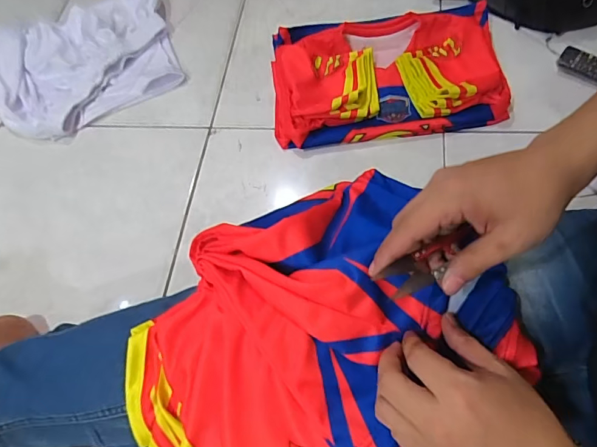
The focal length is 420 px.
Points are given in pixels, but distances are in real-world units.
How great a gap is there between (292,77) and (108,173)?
1.153 feet

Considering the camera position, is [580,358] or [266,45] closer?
[580,358]

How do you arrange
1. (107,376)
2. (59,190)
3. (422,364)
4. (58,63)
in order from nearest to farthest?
(422,364) < (107,376) < (59,190) < (58,63)

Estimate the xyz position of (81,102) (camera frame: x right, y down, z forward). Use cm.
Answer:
(-37.8, -21.5, 79.7)

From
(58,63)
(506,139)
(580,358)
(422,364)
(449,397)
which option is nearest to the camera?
(449,397)

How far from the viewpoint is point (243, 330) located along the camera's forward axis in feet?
1.170

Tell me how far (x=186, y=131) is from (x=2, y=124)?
0.327 metres

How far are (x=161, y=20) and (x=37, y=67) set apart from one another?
0.772 ft

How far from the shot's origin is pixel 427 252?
304mm

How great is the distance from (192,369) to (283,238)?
13.7cm

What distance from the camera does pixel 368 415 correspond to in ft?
1.056

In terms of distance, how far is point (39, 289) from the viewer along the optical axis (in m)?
0.657

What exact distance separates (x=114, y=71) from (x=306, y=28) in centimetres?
36.0

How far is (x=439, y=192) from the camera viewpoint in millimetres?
265

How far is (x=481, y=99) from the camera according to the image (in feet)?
2.058

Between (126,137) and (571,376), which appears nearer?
(571,376)

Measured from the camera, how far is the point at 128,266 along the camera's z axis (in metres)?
0.658

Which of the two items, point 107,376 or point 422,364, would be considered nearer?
point 422,364

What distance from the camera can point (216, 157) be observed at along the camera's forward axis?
2.327ft

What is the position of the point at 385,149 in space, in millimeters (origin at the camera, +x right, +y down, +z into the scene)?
(144, -122, 671)

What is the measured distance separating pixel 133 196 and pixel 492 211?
2.022 ft

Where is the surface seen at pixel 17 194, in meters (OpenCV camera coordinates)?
(-0.445, -0.047, 0.738)

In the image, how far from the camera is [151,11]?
83.7 centimetres
